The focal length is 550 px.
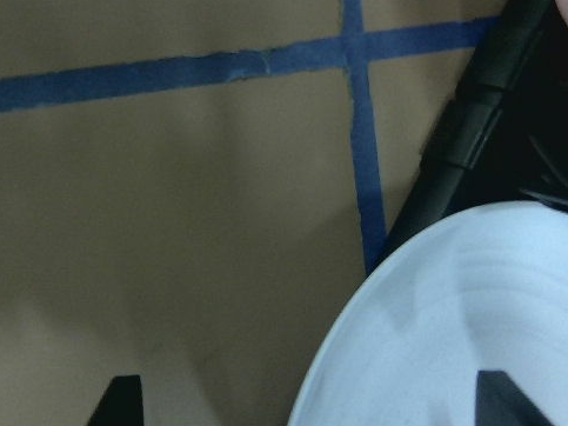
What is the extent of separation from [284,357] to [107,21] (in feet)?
0.406

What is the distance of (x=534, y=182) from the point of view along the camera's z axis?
186 mm

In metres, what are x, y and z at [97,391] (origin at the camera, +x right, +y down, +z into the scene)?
(-0.060, 0.057, 0.175)

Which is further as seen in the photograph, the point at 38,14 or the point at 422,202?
the point at 422,202

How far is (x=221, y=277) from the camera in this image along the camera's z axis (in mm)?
181

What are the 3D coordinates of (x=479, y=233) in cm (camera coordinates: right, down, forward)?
(6.3, 0.7, 17.9)

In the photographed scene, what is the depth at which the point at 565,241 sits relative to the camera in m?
0.190

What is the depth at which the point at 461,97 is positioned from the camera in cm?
19.1

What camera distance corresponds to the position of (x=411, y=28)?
0.187 m

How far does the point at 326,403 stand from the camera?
0.166m

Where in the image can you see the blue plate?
[470, 367]

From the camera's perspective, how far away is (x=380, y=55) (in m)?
0.185

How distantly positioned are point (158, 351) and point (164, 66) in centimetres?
9.1

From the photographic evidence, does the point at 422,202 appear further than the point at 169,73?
Yes

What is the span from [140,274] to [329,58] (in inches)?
3.69

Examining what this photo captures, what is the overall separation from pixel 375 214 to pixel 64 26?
0.387ft

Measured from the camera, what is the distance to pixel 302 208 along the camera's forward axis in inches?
7.32

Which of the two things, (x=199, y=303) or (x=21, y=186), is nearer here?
(x=21, y=186)
